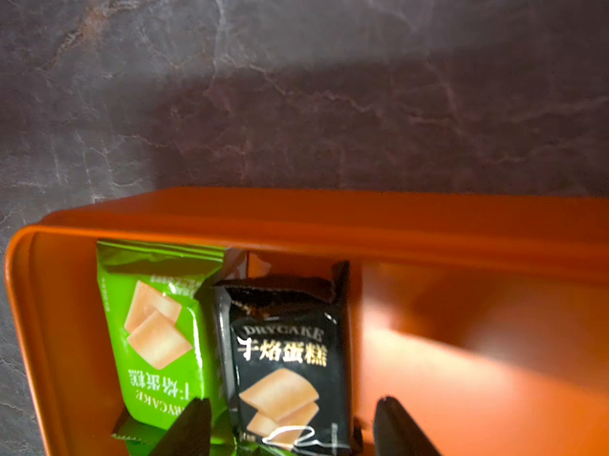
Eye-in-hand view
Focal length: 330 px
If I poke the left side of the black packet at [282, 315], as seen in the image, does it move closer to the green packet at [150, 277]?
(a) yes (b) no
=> b
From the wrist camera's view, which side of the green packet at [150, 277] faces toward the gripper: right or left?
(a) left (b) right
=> b
